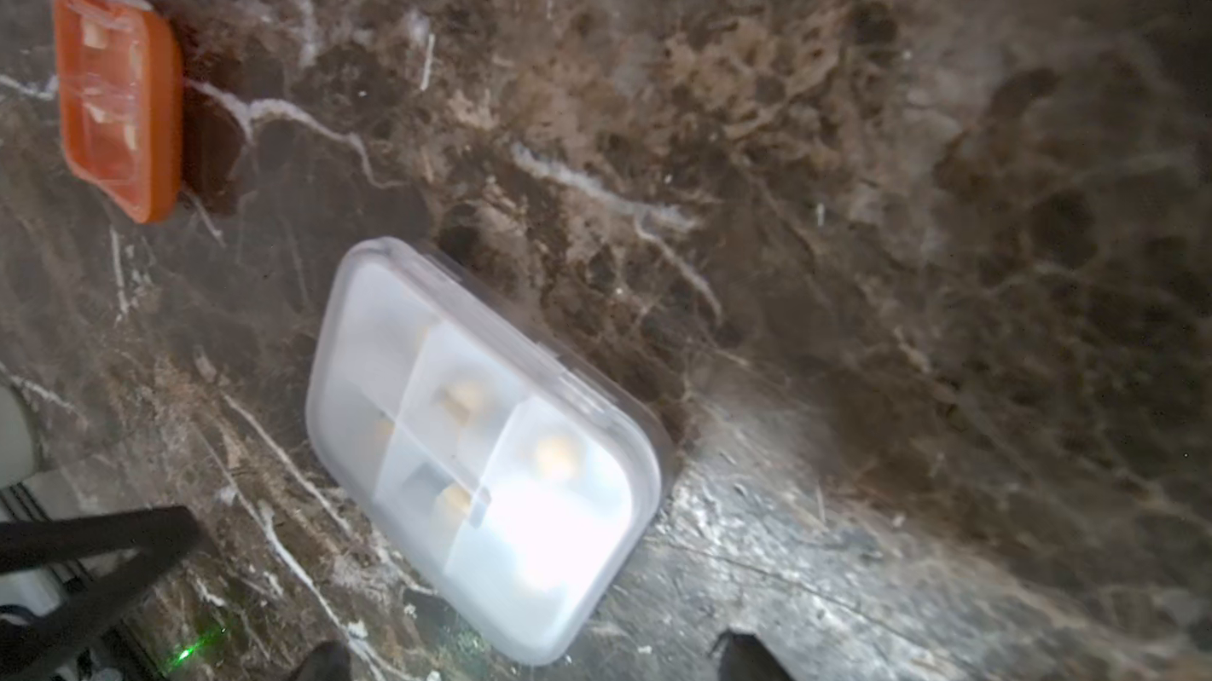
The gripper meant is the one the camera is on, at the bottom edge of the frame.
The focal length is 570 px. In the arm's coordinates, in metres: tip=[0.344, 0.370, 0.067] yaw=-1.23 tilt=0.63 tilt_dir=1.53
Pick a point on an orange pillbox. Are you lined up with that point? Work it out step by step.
Orange pillbox: pixel (119, 100)
Spot straight below the gripper: (625, 566)
Offset right in the picture ≈ -0.199 m
Offset up in the picture ≈ 0.100 m
Picture right, in the arm's axes = (cos(yaw), sin(yaw)) = (cos(-1.23), sin(-1.23)) = (0.334, -0.942)
Picture up, in the arm's axes = (-sin(yaw), cos(yaw)) = (0.942, 0.334)
Move = offset right * picture right + offset up * picture up = -0.199 * (0.334, -0.942) + 0.100 * (0.942, 0.334) = (0.028, 0.221) m
Target = tip + move = (0.344, 0.370) + (0.028, 0.221) = (0.372, 0.591) m
Length of the move = sqrt(0.028^2 + 0.221^2) = 0.223 m
Lined up (within 0.02 m)? 0.223 >= 0.02, so no
